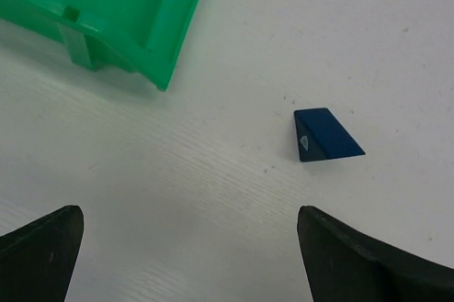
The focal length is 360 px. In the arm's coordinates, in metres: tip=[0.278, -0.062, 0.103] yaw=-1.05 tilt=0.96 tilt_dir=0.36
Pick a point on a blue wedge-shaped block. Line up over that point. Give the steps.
Blue wedge-shaped block: at (323, 139)
Where the gripper would land: (158, 222)
Gap right in the picture: about 0.113 m
Gap up in the picture: about 0.058 m
Picture right, in the arm's axes = (cos(yaw), sin(yaw)) = (cos(-1.05), sin(-1.05)) = (0.498, -0.867)
Picture up, in the arm's axes = (-sin(yaw), cos(yaw)) = (0.867, 0.498)
Move = gap right * picture right + gap up * picture up = 0.113 * (0.498, -0.867) + 0.058 * (0.867, 0.498) = (0.107, -0.069) m
Goal = tip + move = (0.278, -0.062) + (0.107, -0.069) = (0.385, -0.131) m
Length of the move = sqrt(0.107^2 + (-0.069)^2) = 0.127 m
Lined up before moving (within 0.02 m)? 0.127 >= 0.02, so no
